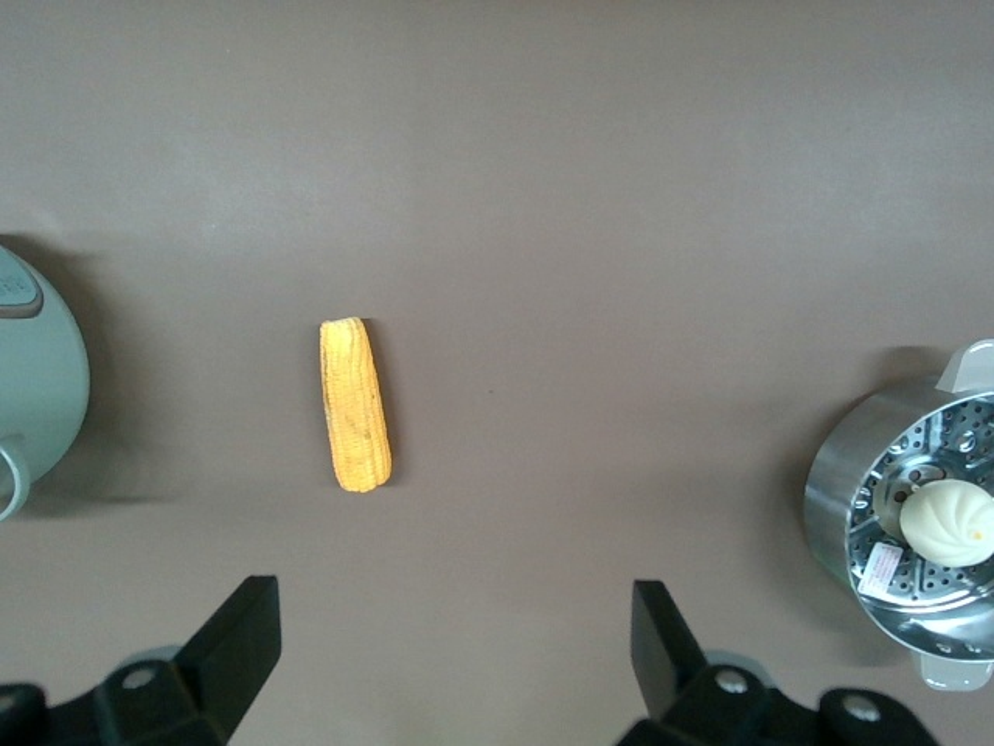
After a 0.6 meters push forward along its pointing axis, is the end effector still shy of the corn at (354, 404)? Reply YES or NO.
NO
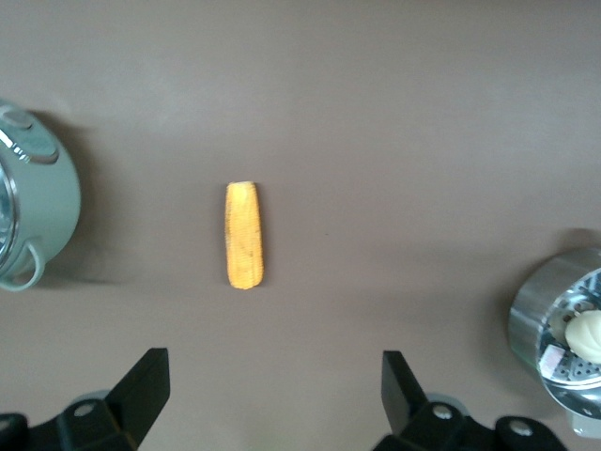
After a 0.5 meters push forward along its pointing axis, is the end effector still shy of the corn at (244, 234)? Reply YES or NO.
NO
